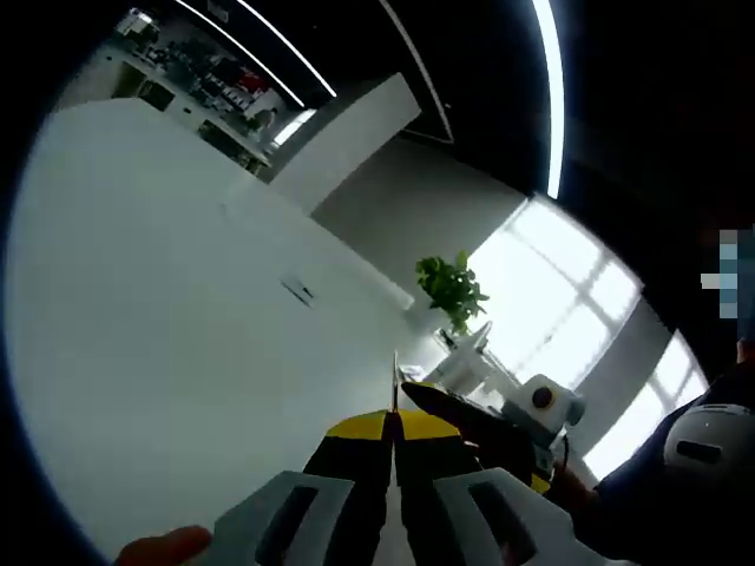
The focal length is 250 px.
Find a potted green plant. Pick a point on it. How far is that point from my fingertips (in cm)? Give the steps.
Where the fingertips would meet: pixel (384, 393), depth ≈ 12.4 cm
Potted green plant: pixel (452, 289), depth ≈ 101.3 cm
Forward = object depth - fingertip depth = 101.3 - 12.4 = 88.9 cm
Right of the fingertips ≈ 26.3 cm
Down from the fingertips ≈ -8.2 cm
Straight-line distance = sqrt(forward^2 + right^2 + down^2) = sqrt(88.9^2 + 26.3^2 + (-8.2)^2) = 93.1 cm
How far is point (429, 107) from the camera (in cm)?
248.1
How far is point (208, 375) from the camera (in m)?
0.13
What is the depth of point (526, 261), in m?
2.32
